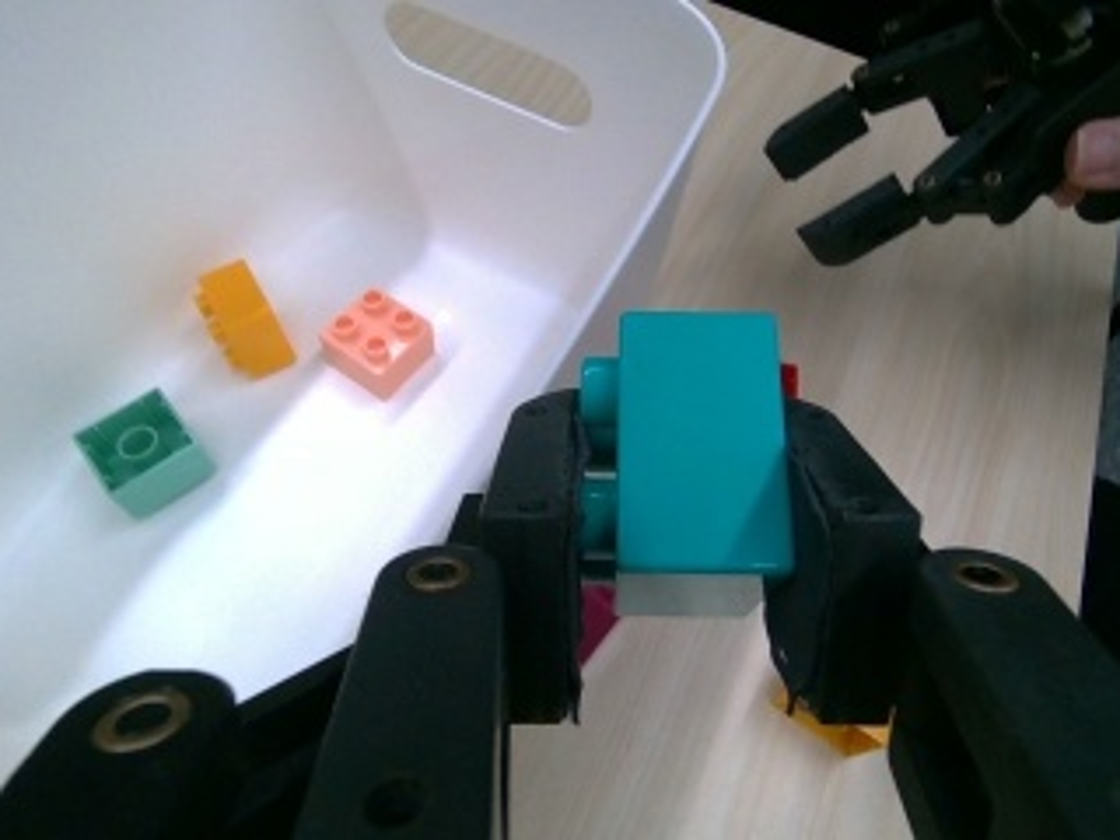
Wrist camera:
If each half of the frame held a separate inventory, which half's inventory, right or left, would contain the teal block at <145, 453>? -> left
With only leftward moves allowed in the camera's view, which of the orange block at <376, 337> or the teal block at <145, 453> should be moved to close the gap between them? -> the orange block
